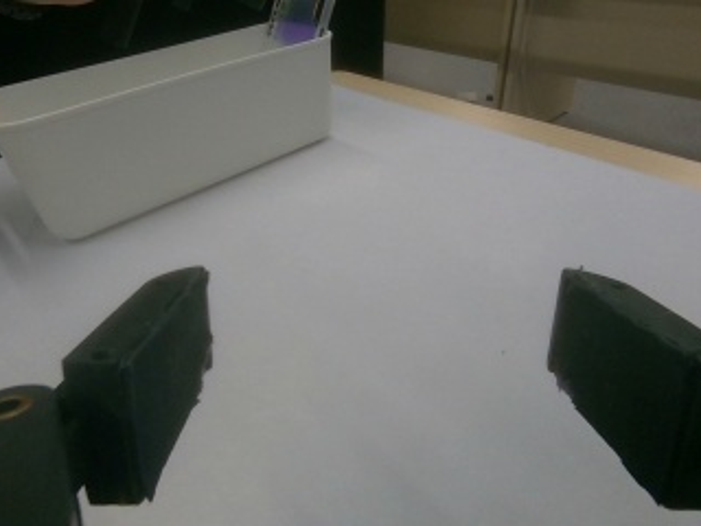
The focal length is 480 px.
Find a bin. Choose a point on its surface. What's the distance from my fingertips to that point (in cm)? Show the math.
Where the fingertips would meet: pixel (374, 290), depth: about 11.2 cm
Bin: pixel (169, 121), depth: about 34.6 cm
Ahead = object depth - fingertip depth = 34.6 - 11.2 = 23.4 cm
Right of the fingertips: about -13.0 cm
Down from the fingertips: about -10.9 cm
Total distance = sqrt(ahead^2 + right^2 + down^2) = sqrt(23.4^2 + (-13.0)^2 + (-10.9)^2) = 28.9 cm
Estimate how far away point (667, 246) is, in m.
0.297
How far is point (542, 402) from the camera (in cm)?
21.8
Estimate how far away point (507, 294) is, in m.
0.275
